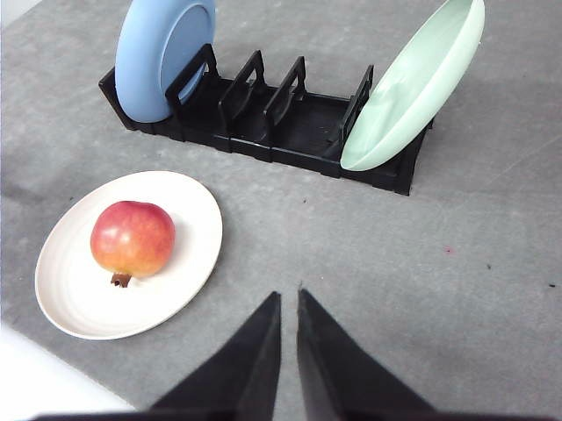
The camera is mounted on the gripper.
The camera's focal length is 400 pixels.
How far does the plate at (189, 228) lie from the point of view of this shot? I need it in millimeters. 445
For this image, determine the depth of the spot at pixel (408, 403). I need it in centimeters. 6.8
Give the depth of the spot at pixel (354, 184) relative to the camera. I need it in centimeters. 45.2
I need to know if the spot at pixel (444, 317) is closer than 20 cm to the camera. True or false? False
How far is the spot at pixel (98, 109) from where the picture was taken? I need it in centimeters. 59.9
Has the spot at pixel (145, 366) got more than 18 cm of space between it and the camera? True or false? True
